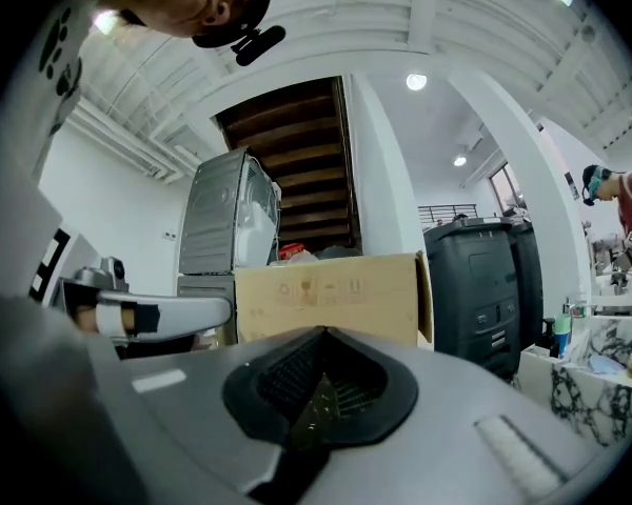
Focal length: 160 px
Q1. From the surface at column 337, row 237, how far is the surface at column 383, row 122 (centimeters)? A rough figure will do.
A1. 174 centimeters

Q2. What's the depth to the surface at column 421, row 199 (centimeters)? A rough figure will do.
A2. 513 centimeters

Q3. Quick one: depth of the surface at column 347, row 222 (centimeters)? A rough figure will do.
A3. 216 centimeters

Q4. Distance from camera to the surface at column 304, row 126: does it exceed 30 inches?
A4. yep

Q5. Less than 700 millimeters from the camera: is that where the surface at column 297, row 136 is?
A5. nope

